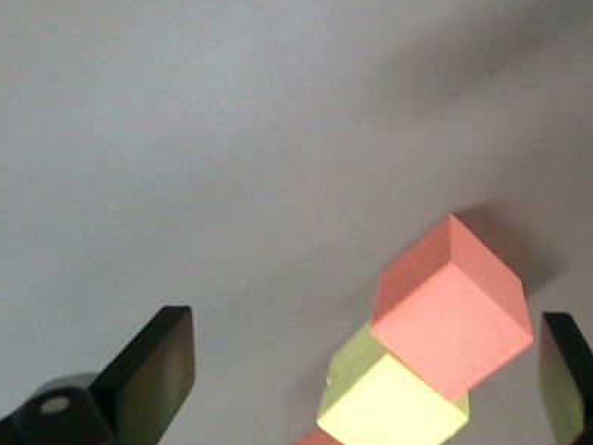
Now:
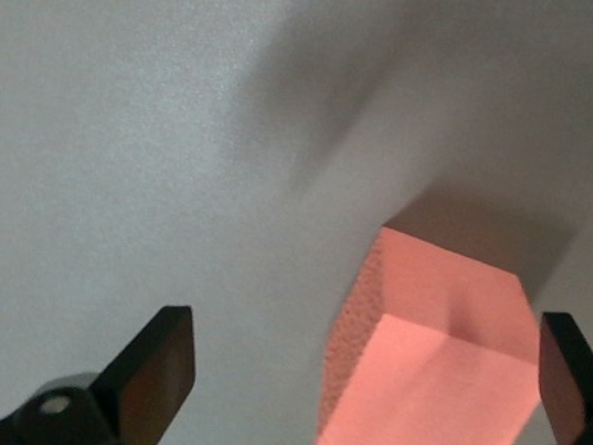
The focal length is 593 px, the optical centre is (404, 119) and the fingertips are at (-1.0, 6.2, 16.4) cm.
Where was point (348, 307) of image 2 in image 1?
[410, 254]
